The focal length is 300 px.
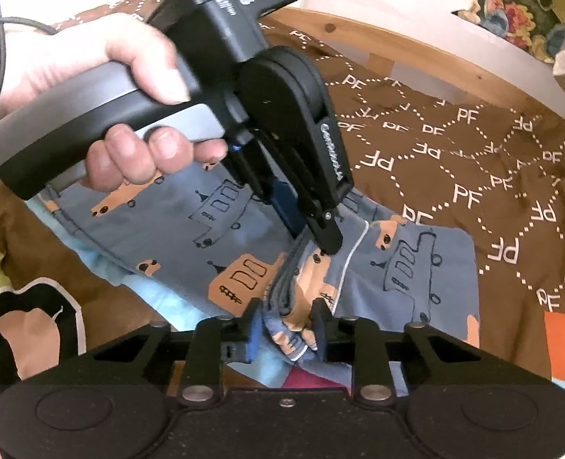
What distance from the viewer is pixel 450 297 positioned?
19.2cm

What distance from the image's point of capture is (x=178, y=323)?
0.17 m

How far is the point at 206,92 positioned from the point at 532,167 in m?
0.37

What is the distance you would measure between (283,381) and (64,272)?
17.1 cm

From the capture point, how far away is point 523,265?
8.58 inches

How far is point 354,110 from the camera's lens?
16.47 inches

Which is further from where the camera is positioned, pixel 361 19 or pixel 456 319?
pixel 361 19

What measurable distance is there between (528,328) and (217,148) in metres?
0.26

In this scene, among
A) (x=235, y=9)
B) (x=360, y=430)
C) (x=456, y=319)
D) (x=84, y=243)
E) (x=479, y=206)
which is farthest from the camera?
(x=479, y=206)

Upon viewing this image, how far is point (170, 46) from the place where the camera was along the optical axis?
0.345 ft

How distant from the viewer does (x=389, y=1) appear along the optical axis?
0.44 metres

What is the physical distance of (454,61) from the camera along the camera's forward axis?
1.328 feet

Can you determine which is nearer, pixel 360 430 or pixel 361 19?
pixel 360 430

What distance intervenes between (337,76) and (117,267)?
0.42 m

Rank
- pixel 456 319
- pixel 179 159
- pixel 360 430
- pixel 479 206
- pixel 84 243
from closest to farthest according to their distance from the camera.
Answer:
1. pixel 360 430
2. pixel 179 159
3. pixel 456 319
4. pixel 84 243
5. pixel 479 206

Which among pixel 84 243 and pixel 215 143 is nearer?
pixel 215 143

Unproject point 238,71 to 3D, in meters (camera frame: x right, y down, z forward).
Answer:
(-0.020, -0.070, 0.120)

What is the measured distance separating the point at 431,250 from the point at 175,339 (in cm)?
20.7

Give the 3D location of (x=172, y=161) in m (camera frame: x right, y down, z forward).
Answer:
(-0.051, -0.031, 0.133)

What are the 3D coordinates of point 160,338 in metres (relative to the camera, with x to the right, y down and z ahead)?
(-0.035, 0.031, 0.079)

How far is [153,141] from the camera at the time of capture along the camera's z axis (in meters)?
0.12

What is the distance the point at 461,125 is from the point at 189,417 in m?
0.48

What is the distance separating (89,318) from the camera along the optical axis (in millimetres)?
153
